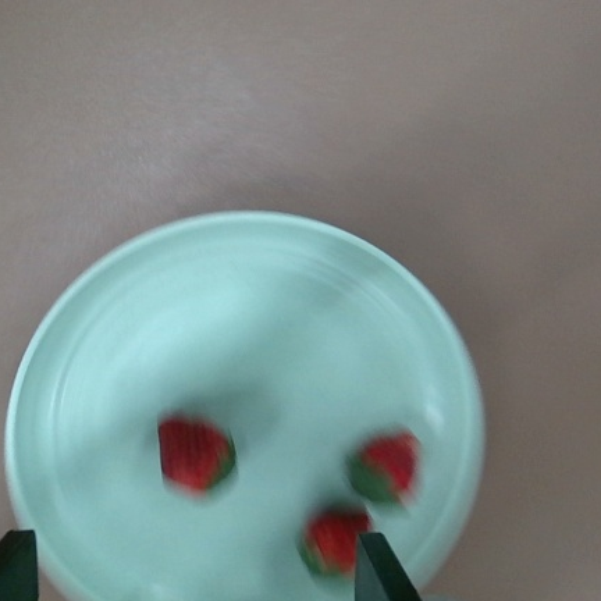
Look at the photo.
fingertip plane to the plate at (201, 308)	7.3 centimetres
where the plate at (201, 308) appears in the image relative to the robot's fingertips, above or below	above
